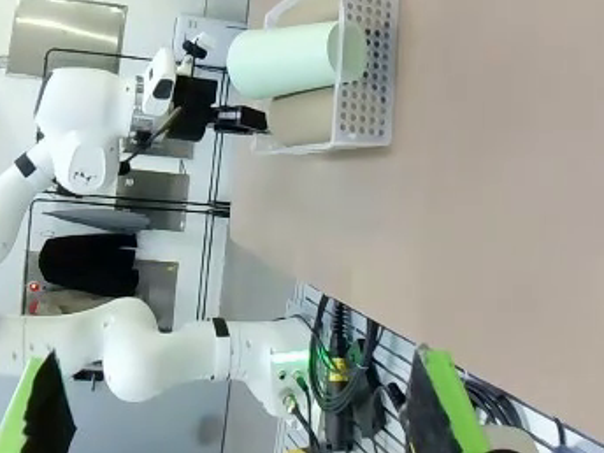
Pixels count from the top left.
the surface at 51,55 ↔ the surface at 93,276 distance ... 1.53 m.
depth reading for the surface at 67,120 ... 0.77 m.
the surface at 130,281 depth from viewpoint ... 4.20 m.
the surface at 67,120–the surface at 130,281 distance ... 3.57 m.
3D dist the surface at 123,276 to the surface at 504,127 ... 3.94 m.
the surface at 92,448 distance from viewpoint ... 4.00 m.
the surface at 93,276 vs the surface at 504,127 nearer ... The surface at 504,127.
